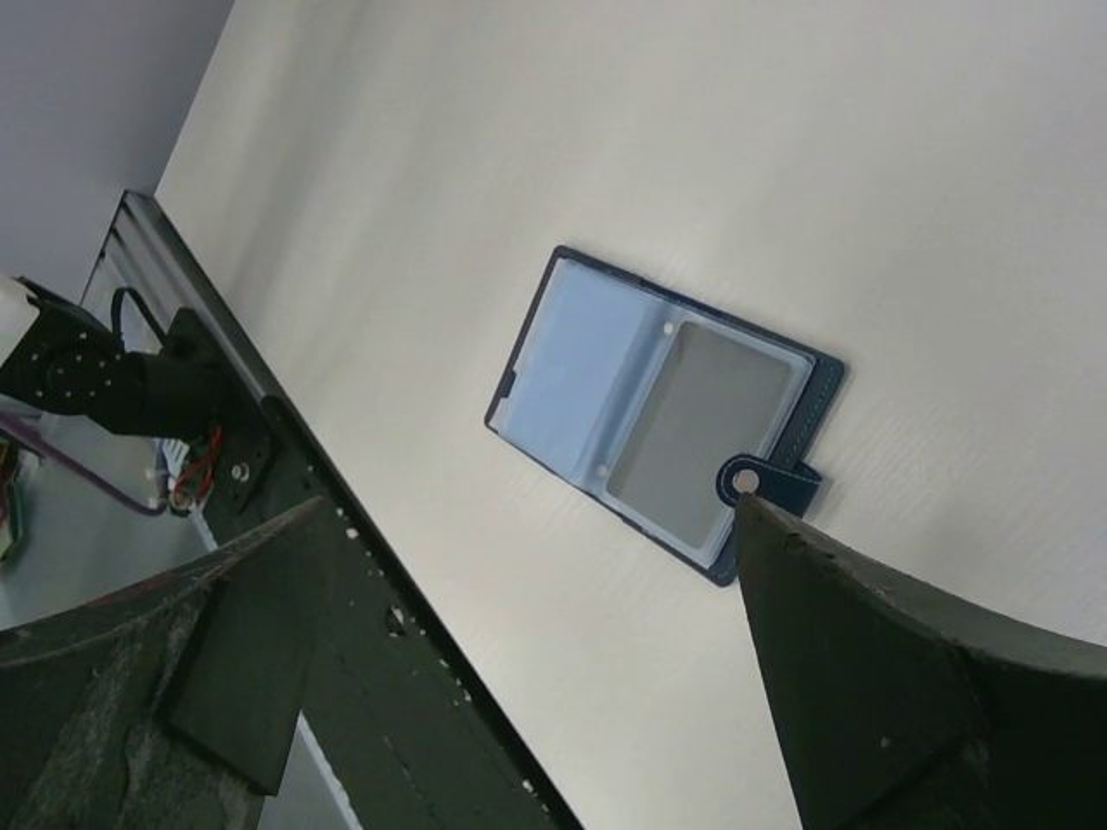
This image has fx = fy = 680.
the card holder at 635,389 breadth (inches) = 3.9
